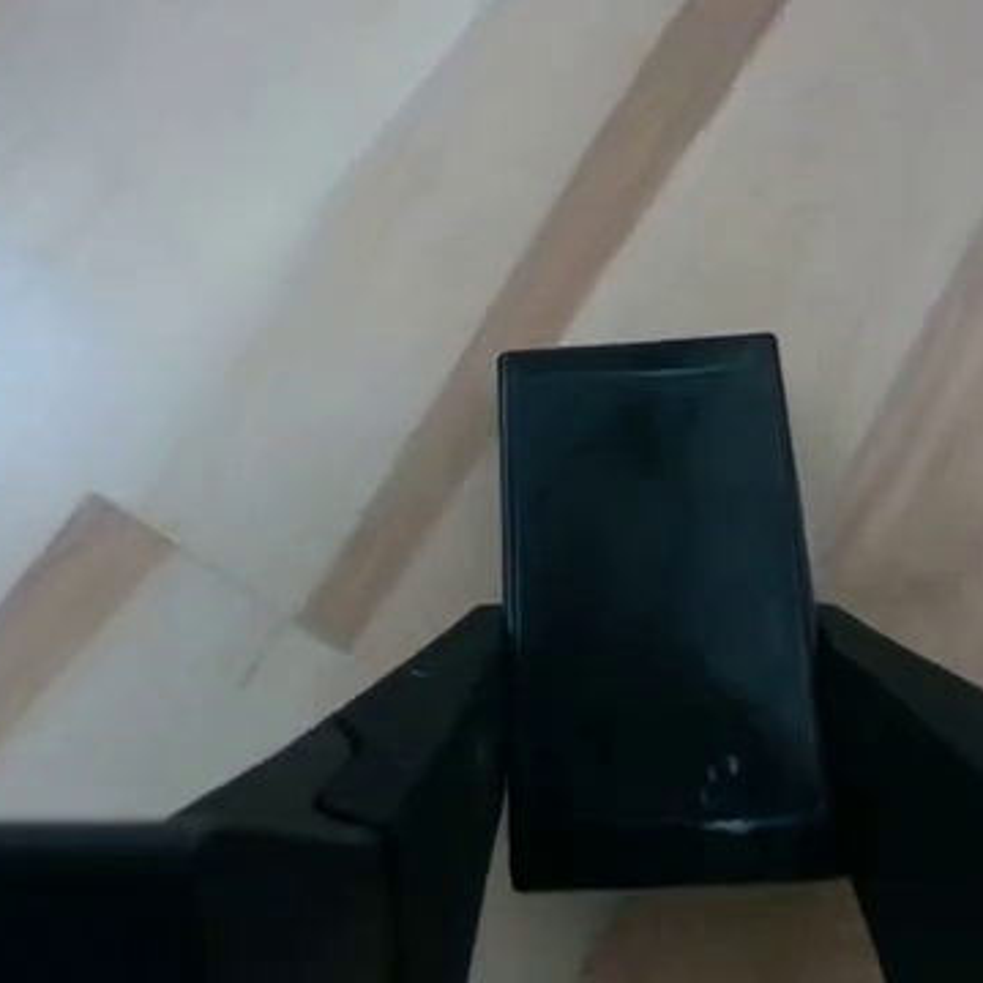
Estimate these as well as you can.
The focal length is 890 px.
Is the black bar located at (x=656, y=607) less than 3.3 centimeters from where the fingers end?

yes

